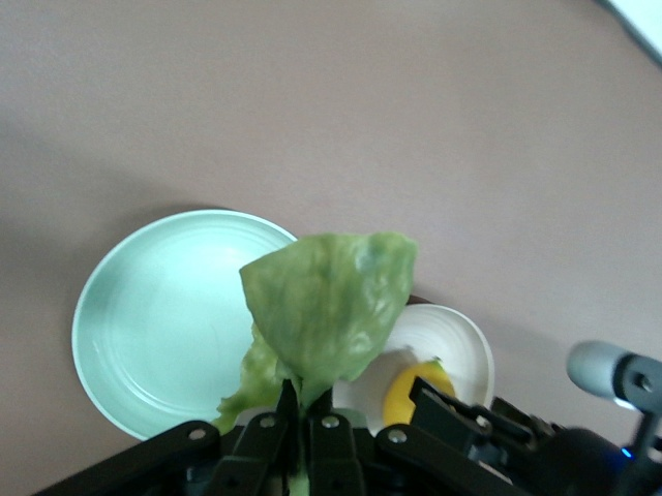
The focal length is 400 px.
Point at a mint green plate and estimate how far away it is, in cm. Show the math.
Position in the image: (161, 336)
Edge pixels: (125, 429), (209, 209)
Span in pixels = √((209 - 125)² + (429 - 209)²) = 235 px
True span ≈ 17.5 cm
Depth = focal length · true span / span in pixels = 400 · 17.5 / 235 = 29.8 cm
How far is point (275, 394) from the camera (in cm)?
15.1
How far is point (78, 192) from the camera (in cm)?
27.9
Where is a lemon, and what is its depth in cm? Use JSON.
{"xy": [398, 407], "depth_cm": 34.1}
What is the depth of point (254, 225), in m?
0.302
